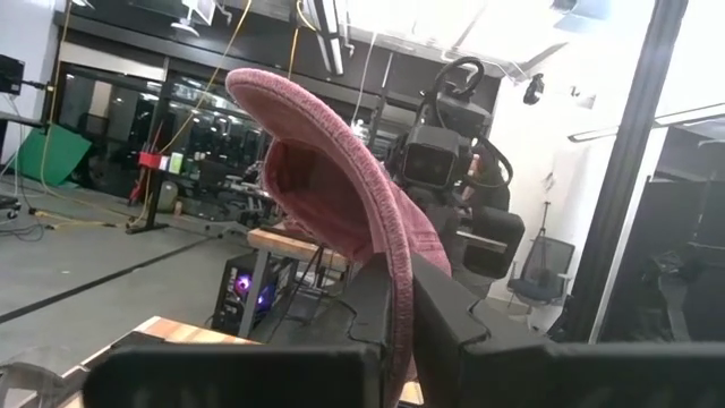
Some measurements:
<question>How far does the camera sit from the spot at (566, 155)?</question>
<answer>Close to 4.31 m.</answer>
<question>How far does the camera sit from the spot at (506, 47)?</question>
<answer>Close to 4.19 m.</answer>
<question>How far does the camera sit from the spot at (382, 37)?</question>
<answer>Close to 4.57 m.</answer>
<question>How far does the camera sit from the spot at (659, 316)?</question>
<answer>Close to 2.30 m.</answer>
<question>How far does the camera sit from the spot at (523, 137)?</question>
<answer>Close to 4.47 m.</answer>
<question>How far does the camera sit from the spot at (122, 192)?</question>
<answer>Close to 4.84 m.</answer>
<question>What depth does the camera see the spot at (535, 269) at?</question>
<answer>Somewhere near 4.28 m.</answer>
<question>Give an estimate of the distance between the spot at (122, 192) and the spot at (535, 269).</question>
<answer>I'd say 5.33 m.</answer>
